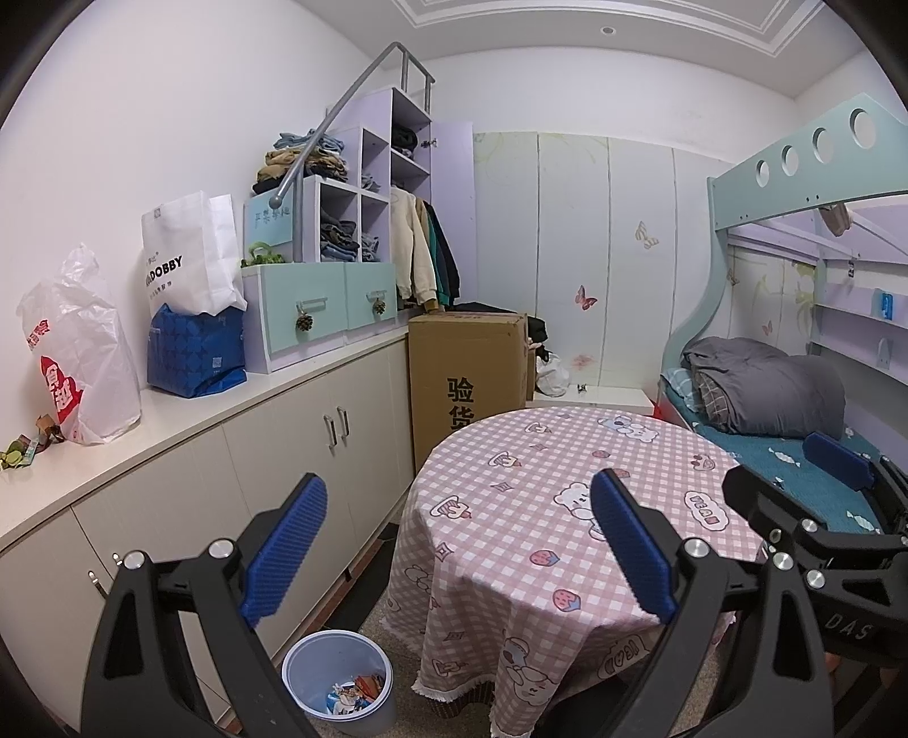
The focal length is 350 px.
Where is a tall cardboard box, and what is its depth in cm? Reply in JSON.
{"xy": [468, 360], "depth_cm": 132.3}
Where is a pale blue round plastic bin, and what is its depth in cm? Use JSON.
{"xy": [326, 659], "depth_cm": 60.7}
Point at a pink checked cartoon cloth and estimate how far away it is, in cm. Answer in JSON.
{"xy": [509, 587], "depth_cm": 30.1}
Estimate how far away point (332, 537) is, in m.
0.974
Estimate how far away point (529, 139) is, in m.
1.595
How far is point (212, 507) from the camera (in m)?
0.549
